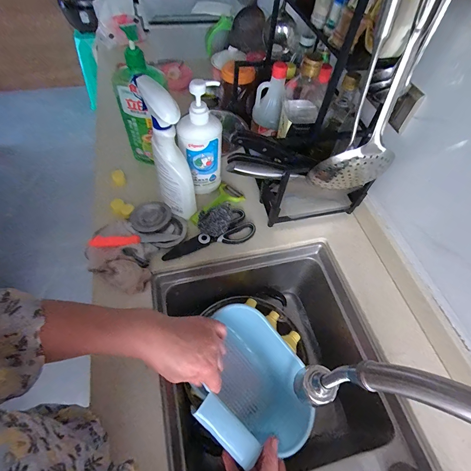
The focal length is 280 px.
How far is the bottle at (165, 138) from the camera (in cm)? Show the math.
Edges: (154, 79), (185, 219)
Physical size ≈ 26.4 cm
Apparent size = √((185 − 154)² + (219 − 79)²) = 143 px
Depth = focal length × physical size ÷ apparent size = 280 × 26.4 ÷ 143 = 51.7 cm
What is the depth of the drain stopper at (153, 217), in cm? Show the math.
Edges: (128, 217), (171, 217)
Physical size ≈ 9.0 cm
Apparent size = 171 − 128 = 43 px
Depth = focal length × physical size ÷ apparent size = 280 × 9.0 ÷ 43 = 58.6 cm
